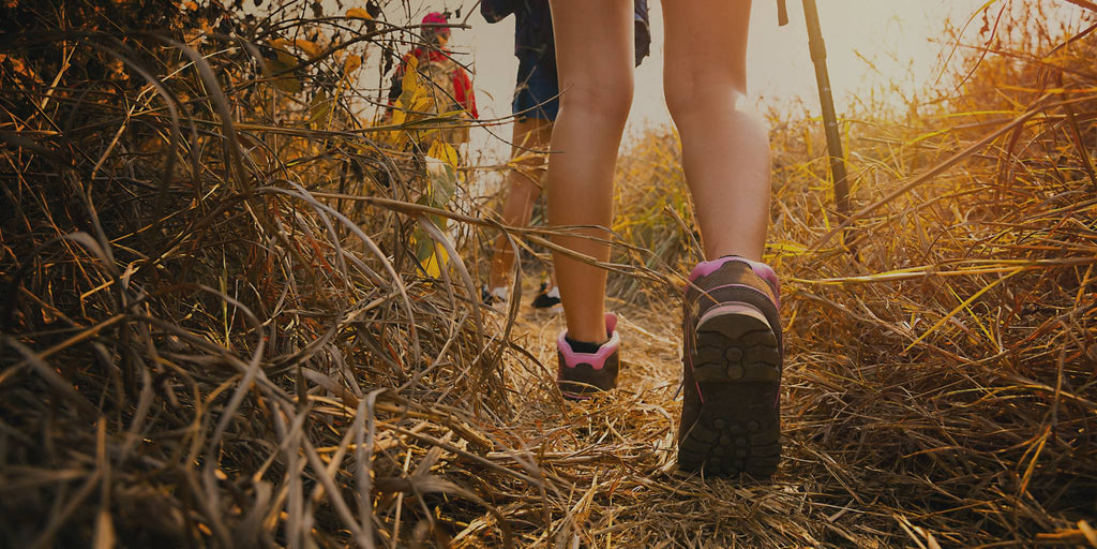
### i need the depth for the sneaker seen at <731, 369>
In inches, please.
I'd estimate 29.6 in.

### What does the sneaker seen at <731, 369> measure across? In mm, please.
107 mm wide.

